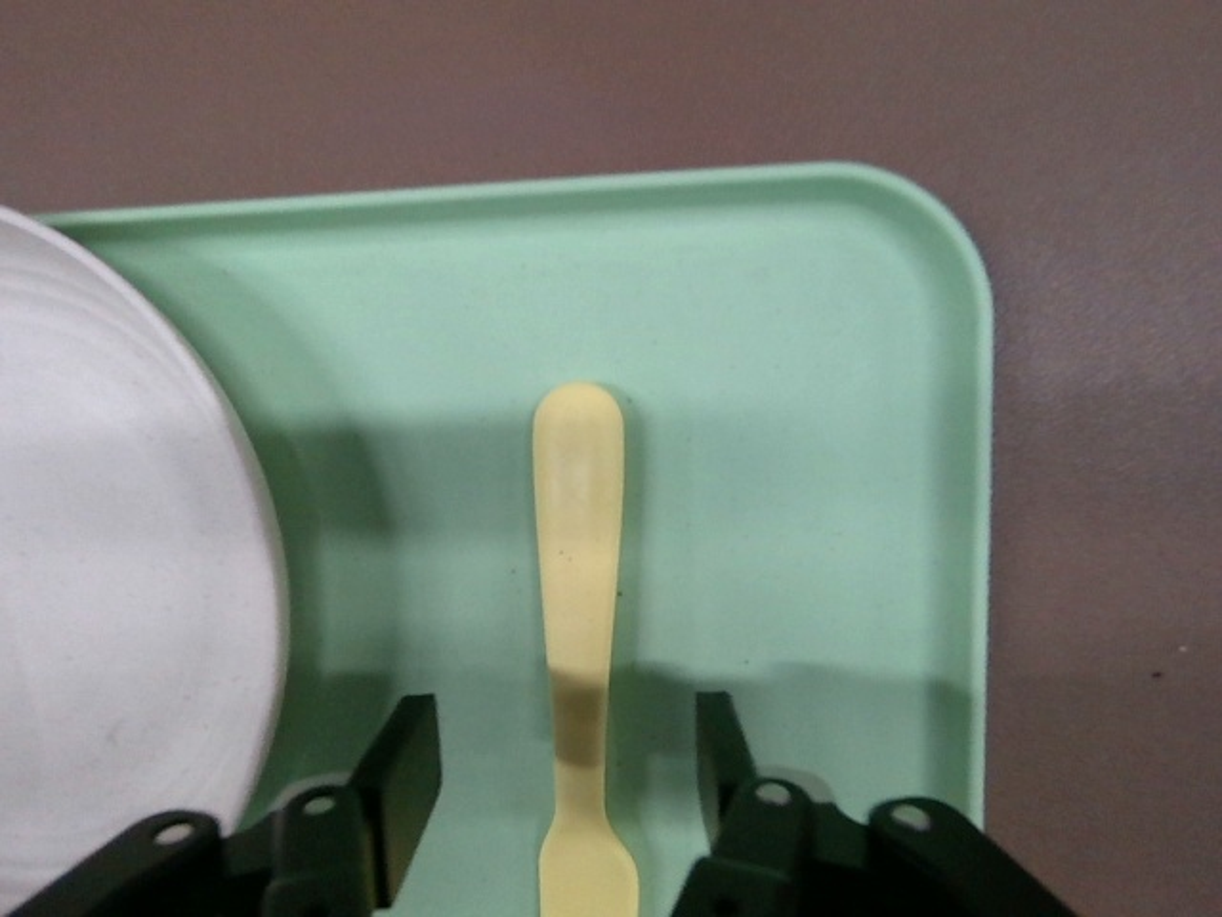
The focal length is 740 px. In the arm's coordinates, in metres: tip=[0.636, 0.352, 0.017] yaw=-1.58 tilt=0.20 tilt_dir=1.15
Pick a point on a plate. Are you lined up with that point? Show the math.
Plate: at (142, 583)
Where the gripper would land: (572, 721)
Gap right in the picture ≈ -0.117 m
Gap up in the picture ≈ 0.029 m
Picture right, in the arm's axes = (cos(yaw), sin(yaw)) = (cos(-1.58), sin(-1.58)) = (-0.009, -1.000)
Picture up, in the arm's axes = (-sin(yaw), cos(yaw)) = (1.000, -0.009)
Move = gap right × picture right + gap up × picture up = -0.117 × (-0.009, -1.000) + 0.029 × (1.000, -0.009) = (0.030, 0.117) m
New position = tip + move = (0.636, 0.352) + (0.030, 0.117) = (0.666, 0.469) m
Distance to move = √(0.030² + 0.117²) = 0.121 m
Lined up (within 0.02 m)? 0.121 ≥ 0.02, so no
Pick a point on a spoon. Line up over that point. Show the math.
Spoon: at (587, 870)
Where the gripper would land: (572, 721)
Gap right in the picture ≈ 0.002 m
Gap up in the picture ≈ -0.036 m
Picture right, in the arm's axes = (cos(yaw), sin(yaw)) = (cos(-1.58), sin(-1.58)) = (-0.009, -1.000)
Picture up, in the arm's axes = (-sin(yaw), cos(yaw)) = (1.000, -0.009)
Move = gap right × picture right + gap up × picture up = 0.002 × (-0.009, -1.000) + (-0.036) × (1.000, -0.009) = (-0.036, -0.002) m
New position = tip + move = (0.636, 0.352) + (-0.036, -0.002) = (0.600, 0.350) m
Distance to move = √((-0.036)² + (-0.002)²) = 0.036 m
Lined up before moving (within 0.02 m)? 0.036 ≥ 0.02, so no
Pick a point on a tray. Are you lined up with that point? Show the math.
Tray: at (787, 323)
Where the gripper would land: (572, 721)
Gap right in the picture ≈ 0.049 m
Gap up in the picture ≈ 0.090 m
Picture right, in the arm's axes = (cos(yaw), sin(yaw)) = (cos(-1.58), sin(-1.58)) = (-0.009, -1.000)
Picture up, in the arm's axes = (-sin(yaw), cos(yaw)) = (1.000, -0.009)
Move = gap right × picture right + gap up × picture up = 0.049 × (-0.009, -1.000) + 0.090 × (1.000, -0.009) = (0.090, -0.050) m
New position = tip + move = (0.636, 0.352) + (0.090, -0.050) = (0.726, 0.302) m
Distance to move = √(0.090² + (-0.050)²) = 0.103 m
Lined up (within 0.02 m)? 0.103 ≥ 0.02, so no
